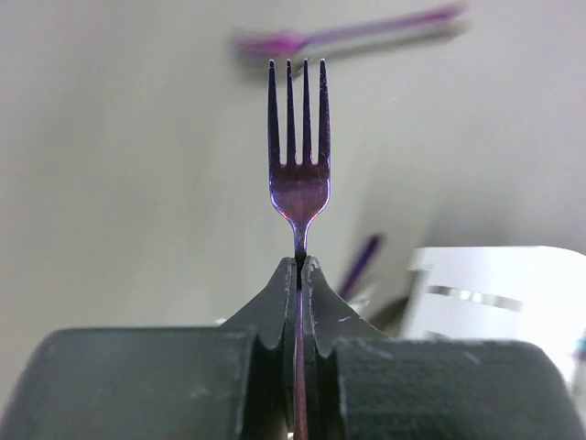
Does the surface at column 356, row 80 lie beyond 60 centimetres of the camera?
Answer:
No.
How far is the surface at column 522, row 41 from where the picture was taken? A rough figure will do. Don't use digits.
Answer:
Thirty-four centimetres.
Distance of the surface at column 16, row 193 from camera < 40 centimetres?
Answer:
Yes.
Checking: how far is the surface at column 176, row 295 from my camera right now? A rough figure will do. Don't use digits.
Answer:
Twenty-six centimetres.
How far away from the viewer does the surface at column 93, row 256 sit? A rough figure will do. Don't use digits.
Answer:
Twenty-five centimetres.
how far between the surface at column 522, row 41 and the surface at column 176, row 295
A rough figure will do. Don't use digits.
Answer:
Thirty-nine centimetres.
